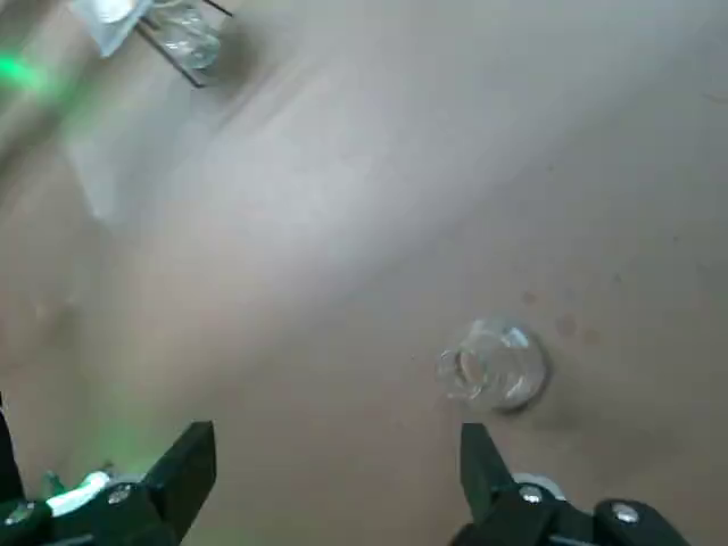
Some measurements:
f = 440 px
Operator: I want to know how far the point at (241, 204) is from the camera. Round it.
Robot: roughly 58 centimetres
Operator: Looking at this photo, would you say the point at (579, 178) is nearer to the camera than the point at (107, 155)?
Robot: yes
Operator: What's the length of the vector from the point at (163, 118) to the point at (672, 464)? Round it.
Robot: roughly 75 centimetres
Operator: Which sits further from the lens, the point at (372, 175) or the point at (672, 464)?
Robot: the point at (372, 175)
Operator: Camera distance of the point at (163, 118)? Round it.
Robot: roughly 66 centimetres
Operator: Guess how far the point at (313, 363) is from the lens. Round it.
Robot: roughly 50 centimetres
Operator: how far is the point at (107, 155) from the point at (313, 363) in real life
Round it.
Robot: roughly 51 centimetres
